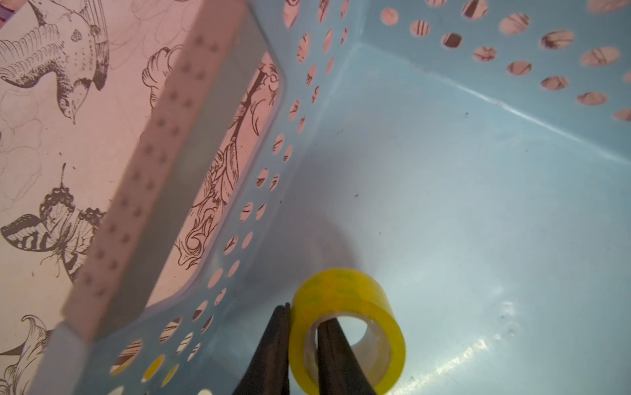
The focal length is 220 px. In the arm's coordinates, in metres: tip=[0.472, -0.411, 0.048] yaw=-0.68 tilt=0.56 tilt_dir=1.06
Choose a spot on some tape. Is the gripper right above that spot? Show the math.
Tape: pixel (348, 301)
Where the gripper would land: (305, 318)
Gap right in the picture ≈ 0.017 m
Gap up in the picture ≈ 0.014 m
Picture right, in the arm's axes = (cos(yaw), sin(yaw)) = (cos(-0.68), sin(-0.68)) = (0.778, -0.629)
Picture up, in the arm's axes = (-sin(yaw), cos(yaw)) = (0.629, 0.778)
Move = gap right * picture right + gap up * picture up = 0.017 * (0.778, -0.629) + 0.014 * (0.629, 0.778) = (0.022, 0.000) m
Goal = tip + move = (0.472, -0.411) + (0.022, 0.000) = (0.494, -0.411) m
Distance to move = sqrt(0.022^2 + 0.000^2) = 0.022 m
Lined up (within 0.02 m)? 0.022 >= 0.02, so no
